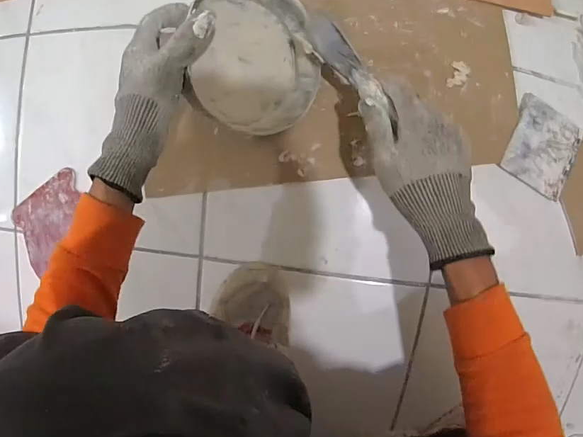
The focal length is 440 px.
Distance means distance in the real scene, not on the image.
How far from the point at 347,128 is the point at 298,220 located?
12.9 cm

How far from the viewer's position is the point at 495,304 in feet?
1.128

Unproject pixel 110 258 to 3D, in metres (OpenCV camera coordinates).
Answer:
(-0.155, 0.034, 0.351)

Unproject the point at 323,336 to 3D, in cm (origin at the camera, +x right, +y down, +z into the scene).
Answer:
(4.3, 15.5, 56.1)

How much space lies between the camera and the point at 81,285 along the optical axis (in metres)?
0.326

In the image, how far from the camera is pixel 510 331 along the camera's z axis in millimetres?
342

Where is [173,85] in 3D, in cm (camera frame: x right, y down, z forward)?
(-9.7, -11.3, 34.6)

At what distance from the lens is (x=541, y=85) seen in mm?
497

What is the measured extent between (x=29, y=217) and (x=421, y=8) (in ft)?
2.001

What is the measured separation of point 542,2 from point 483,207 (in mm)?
304

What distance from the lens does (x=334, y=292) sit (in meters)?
0.553

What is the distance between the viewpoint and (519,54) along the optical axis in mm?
491

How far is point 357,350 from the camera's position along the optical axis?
0.561 meters

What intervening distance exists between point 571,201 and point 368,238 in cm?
29.7

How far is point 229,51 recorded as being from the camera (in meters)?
0.449

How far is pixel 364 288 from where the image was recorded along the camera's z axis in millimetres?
552
